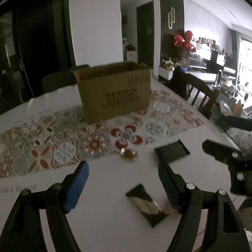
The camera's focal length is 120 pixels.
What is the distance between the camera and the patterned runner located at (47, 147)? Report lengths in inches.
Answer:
12.0 in
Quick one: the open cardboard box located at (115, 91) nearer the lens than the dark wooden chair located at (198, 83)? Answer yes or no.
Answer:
yes
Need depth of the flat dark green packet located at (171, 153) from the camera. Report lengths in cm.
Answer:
27.1 cm
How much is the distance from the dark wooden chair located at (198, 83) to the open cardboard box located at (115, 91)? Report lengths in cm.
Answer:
51.8 cm
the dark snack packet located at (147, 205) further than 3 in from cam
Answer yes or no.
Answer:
yes
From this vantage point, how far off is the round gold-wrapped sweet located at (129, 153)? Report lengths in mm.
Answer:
273 mm
